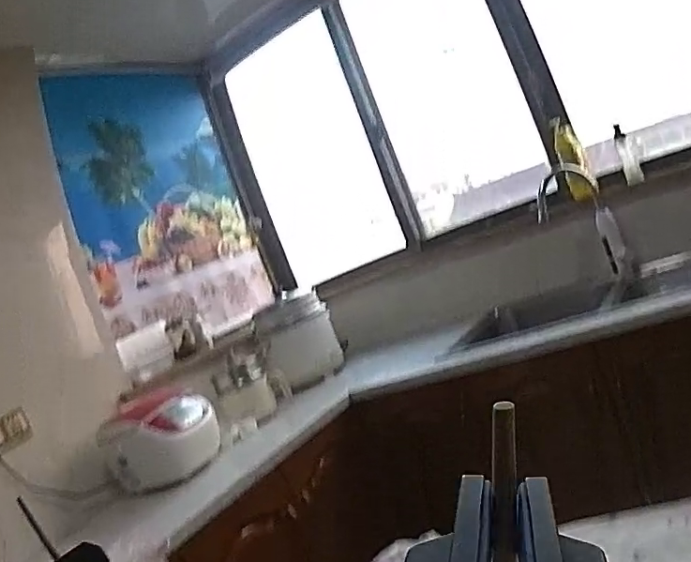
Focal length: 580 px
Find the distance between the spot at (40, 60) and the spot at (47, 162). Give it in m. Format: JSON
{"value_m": 0.46}
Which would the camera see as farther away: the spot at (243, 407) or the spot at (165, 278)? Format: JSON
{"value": "spot at (165, 278)"}
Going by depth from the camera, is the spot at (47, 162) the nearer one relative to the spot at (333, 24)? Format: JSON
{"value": true}
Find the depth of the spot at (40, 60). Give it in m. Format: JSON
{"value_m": 1.80}
